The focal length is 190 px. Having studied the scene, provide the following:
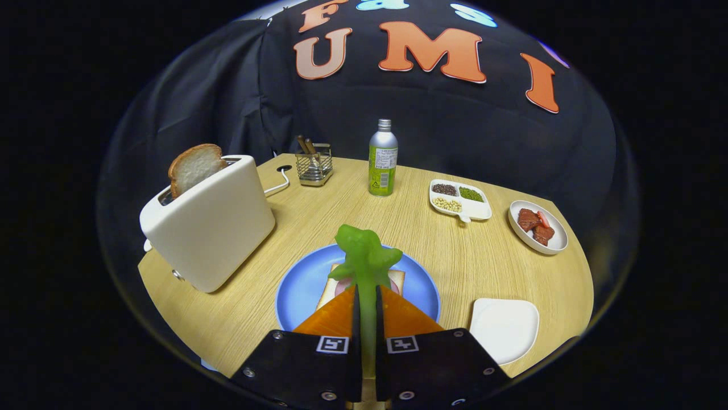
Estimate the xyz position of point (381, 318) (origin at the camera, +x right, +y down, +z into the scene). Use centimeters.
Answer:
(0.7, 7.0, 9.2)

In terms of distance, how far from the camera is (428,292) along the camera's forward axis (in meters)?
0.21

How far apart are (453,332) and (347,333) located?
0.174 feet

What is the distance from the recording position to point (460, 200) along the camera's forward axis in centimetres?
41.2

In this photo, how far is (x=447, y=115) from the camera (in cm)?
50.3

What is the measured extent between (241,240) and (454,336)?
301 millimetres

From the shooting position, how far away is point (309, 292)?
0.709ft

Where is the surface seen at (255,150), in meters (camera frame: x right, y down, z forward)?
(-0.608, -0.383, 0.819)

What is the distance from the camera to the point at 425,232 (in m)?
0.35

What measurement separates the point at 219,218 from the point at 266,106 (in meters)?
0.90

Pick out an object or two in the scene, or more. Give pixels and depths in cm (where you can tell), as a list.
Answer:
- white toaster (207,225)
- round blue plate (301,285): 22.2 cm
- round pale-wood table (455,267): 27.2 cm

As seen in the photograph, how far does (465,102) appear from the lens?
443 mm

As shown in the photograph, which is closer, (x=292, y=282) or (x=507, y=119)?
(x=292, y=282)

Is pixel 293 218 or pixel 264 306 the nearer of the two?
pixel 264 306

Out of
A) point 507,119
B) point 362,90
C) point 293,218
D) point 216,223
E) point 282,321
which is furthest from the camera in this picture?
point 362,90

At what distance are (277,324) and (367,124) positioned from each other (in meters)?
0.74

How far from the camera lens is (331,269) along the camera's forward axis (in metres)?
0.25

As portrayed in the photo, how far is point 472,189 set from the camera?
464mm
